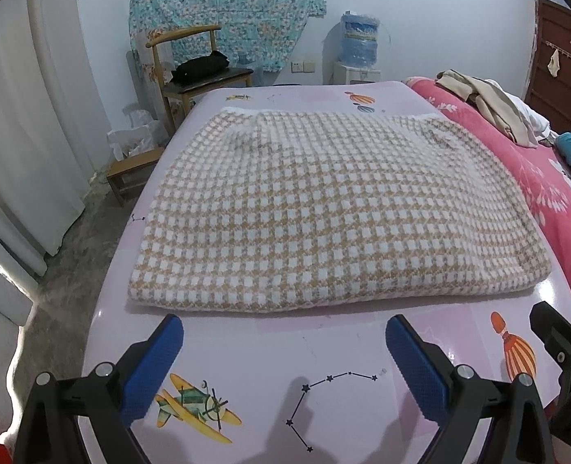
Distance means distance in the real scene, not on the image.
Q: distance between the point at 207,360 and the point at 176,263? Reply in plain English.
Between the point at 207,360 and the point at 176,263, the distance is 84 millimetres.
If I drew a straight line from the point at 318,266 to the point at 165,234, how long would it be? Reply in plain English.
The estimated distance from the point at 165,234 to the point at 318,266 is 132 millimetres.
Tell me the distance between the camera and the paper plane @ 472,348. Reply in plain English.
I can't find the paper plane in this picture.
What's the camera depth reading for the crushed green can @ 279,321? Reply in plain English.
I can't see the crushed green can here.
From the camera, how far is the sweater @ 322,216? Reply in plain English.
From the lens, the sweater @ 322,216 is about 199 millimetres away.
